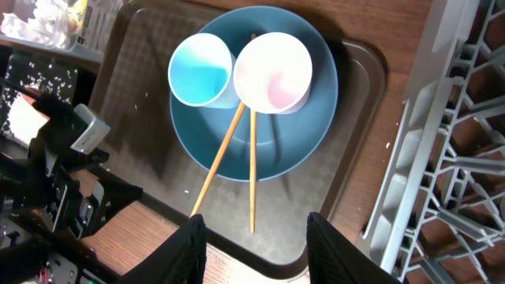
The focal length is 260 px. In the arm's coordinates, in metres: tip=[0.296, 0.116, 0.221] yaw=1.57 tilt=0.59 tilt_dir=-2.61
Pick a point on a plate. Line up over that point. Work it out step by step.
Plate: pixel (292, 133)
Where the gripper would land: (311, 182)
Offset right in the picture ≈ -0.022 m
Offset up in the picture ≈ 0.059 m
Picture right, in the arm's axes = (cos(yaw), sin(yaw)) = (cos(1.57), sin(1.57)) = (0.001, 1.000)
Picture up, in the arm's axes = (-sin(yaw), cos(yaw)) = (-1.000, 0.001)
Move = offset right × picture right + offset up × picture up = -0.022 × (0.001, 1.000) + 0.059 × (-1.000, 0.001) = (-0.059, -0.022) m
Goal = tip + move = (0.296, 0.116) + (-0.059, -0.022) = (0.237, 0.094) m
Length of the move = √((-0.059)² + (-0.022)²) = 0.063 m
Lined up already (within 0.02 m)? 0.063 ≥ 0.02, so no
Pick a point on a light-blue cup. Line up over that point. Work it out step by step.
Light-blue cup: pixel (202, 60)
Where the gripper would land: (311, 182)
Offset right in the picture ≈ -0.115 m
Offset up in the picture ≈ 0.141 m
Picture right, in the arm's axes = (cos(yaw), sin(yaw)) = (cos(1.57), sin(1.57)) = (0.001, 1.000)
Picture up, in the arm's axes = (-sin(yaw), cos(yaw)) = (-1.000, 0.001)
Move = offset right × picture right + offset up × picture up = -0.115 × (0.001, 1.000) + 0.141 × (-1.000, 0.001) = (-0.141, -0.115) m
Goal = tip + move = (0.296, 0.116) + (-0.141, -0.115) = (0.155, 0.001) m
Length of the move = √((-0.141)² + (-0.115)²) = 0.182 m
Lined up already (within 0.02 m)? 0.182 ≥ 0.02, so no
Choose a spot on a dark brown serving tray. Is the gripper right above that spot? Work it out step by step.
Dark brown serving tray: pixel (150, 161)
Where the gripper would land: (311, 182)
Offset right in the picture ≈ -0.239 m
Offset up in the picture ≈ 0.024 m
Picture right, in the arm's axes = (cos(yaw), sin(yaw)) = (cos(1.57), sin(1.57)) = (0.001, 1.000)
Picture up, in the arm's axes = (-sin(yaw), cos(yaw)) = (-1.000, 0.001)
Move = offset right × picture right + offset up × picture up = -0.239 × (0.001, 1.000) + 0.024 × (-1.000, 0.001) = (-0.024, -0.239) m
Goal = tip + move = (0.296, 0.116) + (-0.024, -0.239) = (0.272, -0.123) m
Length of the move = √((-0.024)² + (-0.239)²) = 0.240 m
Lined up (within 0.02 m)? 0.240 ≥ 0.02, so no
